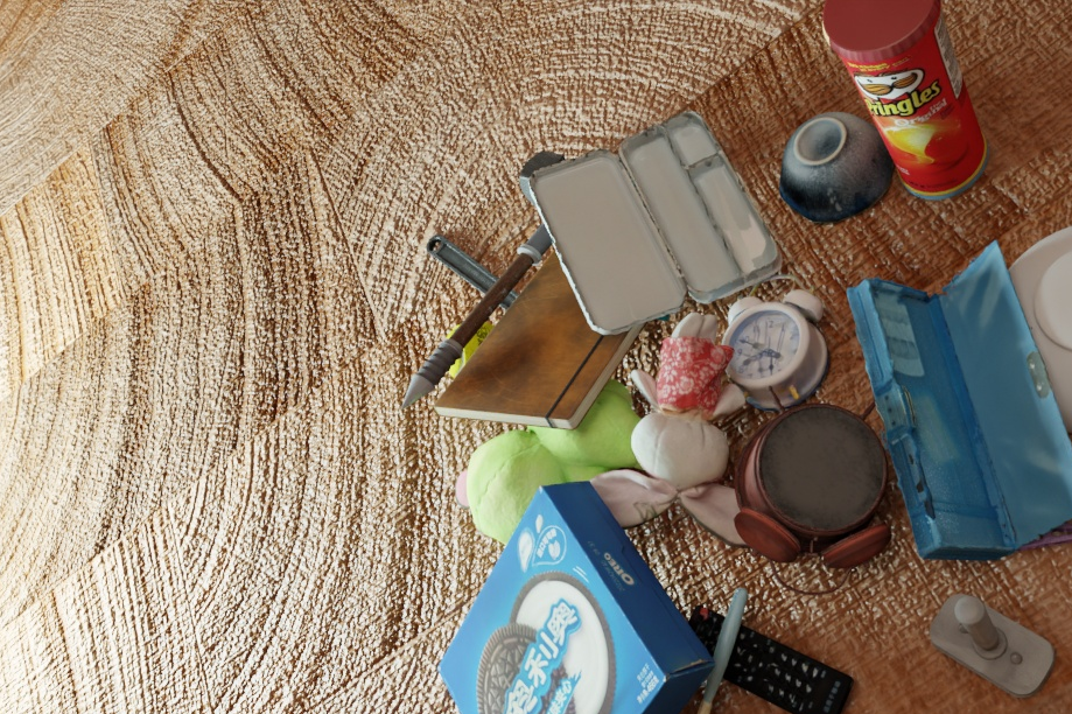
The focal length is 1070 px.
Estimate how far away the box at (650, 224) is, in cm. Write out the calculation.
Edge pixels: (561, 268), (749, 193)
Actual span ≈ 18.7 cm
Span in pixels = √((749 - 561)² + (268 - 193)²) = 202 px
Distance = focal length × actual span / span in pixels = 1070 × 18.7 / 202 = 99.1 cm
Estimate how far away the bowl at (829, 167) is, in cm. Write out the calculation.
Edge pixels: (780, 169), (894, 168)
Actual span ≈ 10.3 cm
Span in pixels = √((894 - 780)² + (169 - 168)²) = 114 px
Distance = focal length × actual span / span in pixels = 1070 × 10.3 / 114 = 96.7 cm
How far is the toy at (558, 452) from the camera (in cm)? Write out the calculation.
Edge pixels: (459, 503), (632, 404)
Actual span ≈ 18.0 cm
Span in pixels = √((632 - 459)² + (503 - 404)²) = 199 px
Distance = focal length × actual span / span in pixels = 1070 × 18.0 / 199 = 96.8 cm
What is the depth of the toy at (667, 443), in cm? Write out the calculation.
Edge pixels: (713, 315), (713, 536)
Actual span ≈ 18.4 cm
Span in pixels = 536 - 315 = 221 px
Distance = focal length × actual span / span in pixels = 1070 × 18.4 / 221 = 89.1 cm
